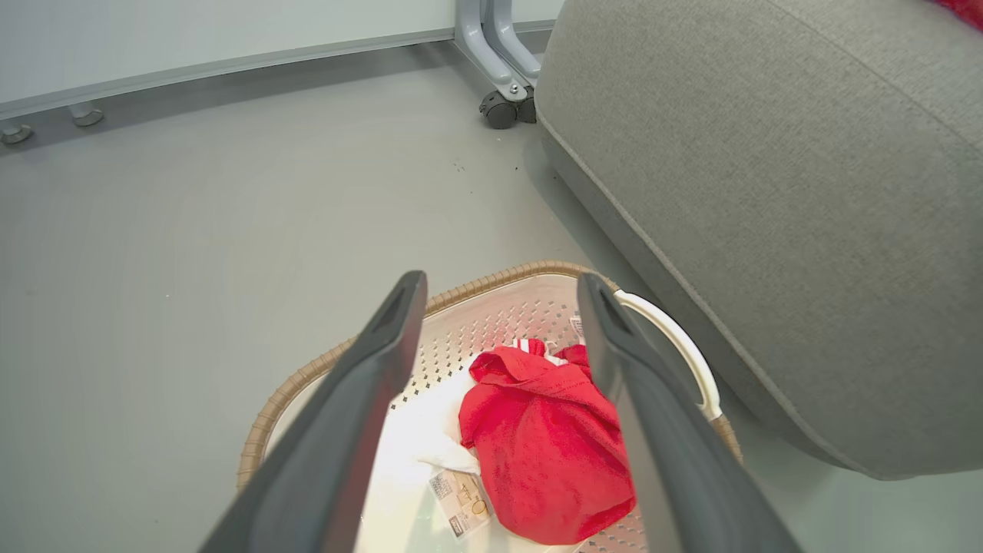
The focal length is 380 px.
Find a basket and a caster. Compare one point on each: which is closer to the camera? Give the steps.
Basket: at (517, 304), depth ≈ 34.0 cm
Caster: at (496, 108), depth ≈ 61.0 cm
Compare the depths: 34.0 < 61.0
Closer: basket
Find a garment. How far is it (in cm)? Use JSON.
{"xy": [541, 428], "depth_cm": 29.6}
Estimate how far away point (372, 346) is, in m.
0.08
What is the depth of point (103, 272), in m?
0.40
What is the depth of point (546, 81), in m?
0.46
